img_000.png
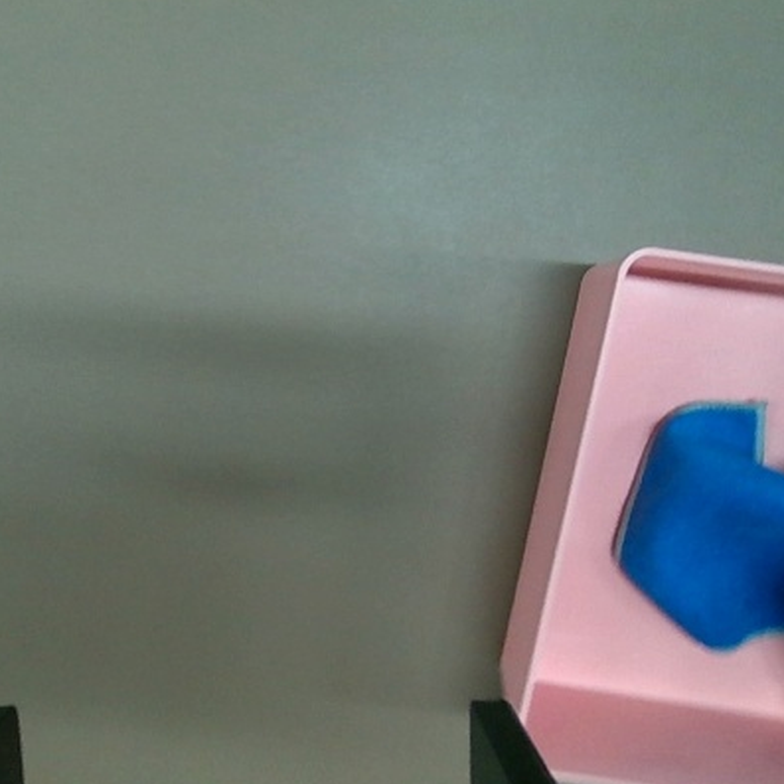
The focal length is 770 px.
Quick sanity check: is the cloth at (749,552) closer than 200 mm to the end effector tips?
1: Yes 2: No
2
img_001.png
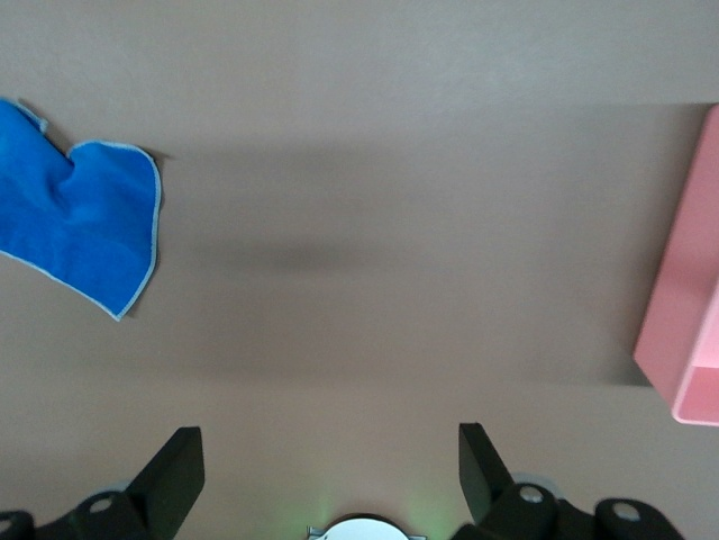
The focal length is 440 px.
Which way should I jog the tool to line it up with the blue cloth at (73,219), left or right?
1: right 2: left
2
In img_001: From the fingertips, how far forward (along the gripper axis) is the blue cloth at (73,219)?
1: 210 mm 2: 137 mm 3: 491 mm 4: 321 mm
4
